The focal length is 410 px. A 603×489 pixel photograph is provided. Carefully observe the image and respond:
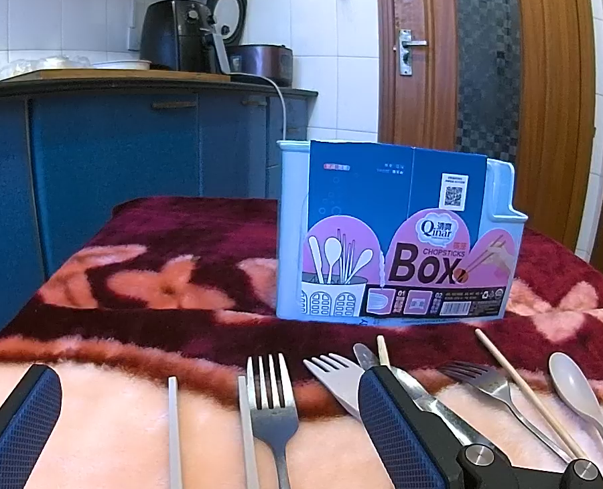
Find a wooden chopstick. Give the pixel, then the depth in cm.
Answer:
(534, 399), 19.6 cm

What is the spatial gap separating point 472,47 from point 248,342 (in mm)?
1504

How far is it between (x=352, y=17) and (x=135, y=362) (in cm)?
160.5

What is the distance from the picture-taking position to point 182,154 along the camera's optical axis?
914 mm

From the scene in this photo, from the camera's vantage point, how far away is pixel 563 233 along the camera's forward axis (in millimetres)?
1390

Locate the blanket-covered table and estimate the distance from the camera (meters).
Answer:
(102,468), 0.139 meters

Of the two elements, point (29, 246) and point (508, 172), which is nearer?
point (508, 172)

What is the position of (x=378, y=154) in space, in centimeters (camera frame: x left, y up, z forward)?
(-4.8, 5.4, 24.8)

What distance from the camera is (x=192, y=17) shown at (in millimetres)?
1113

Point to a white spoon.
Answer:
(585, 415)

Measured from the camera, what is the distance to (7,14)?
2.634 ft

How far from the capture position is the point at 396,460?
86 mm

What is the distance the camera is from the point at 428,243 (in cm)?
26.4

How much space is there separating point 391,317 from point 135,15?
4.832 feet

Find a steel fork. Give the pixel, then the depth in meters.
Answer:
(280, 455), 0.162 meters

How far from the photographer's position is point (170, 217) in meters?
0.478

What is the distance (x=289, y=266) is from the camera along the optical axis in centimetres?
27.5

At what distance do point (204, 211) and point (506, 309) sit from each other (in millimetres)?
368

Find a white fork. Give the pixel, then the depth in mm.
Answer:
(333, 378), 208 mm

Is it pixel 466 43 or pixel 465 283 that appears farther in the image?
pixel 466 43

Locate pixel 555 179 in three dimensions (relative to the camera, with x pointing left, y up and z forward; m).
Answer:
(-0.985, 0.245, 1.355)

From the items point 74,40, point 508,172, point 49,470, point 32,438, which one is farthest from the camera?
point 74,40
